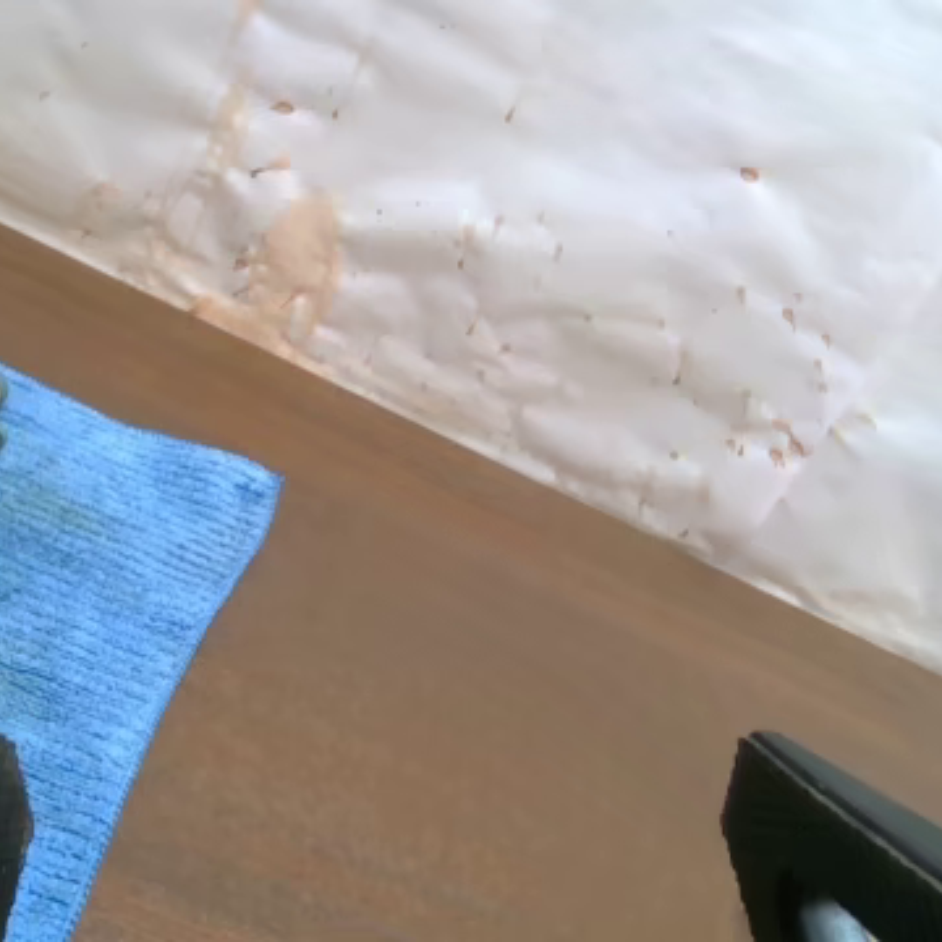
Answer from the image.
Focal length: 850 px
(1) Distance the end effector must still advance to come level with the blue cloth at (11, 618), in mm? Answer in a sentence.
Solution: The axial distance from the jaws to the blue cloth at (11, 618) is 177 mm.
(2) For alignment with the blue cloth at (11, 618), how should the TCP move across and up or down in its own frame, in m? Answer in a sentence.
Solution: The gripper should go 0.14 m to the left and 0.11 m down.
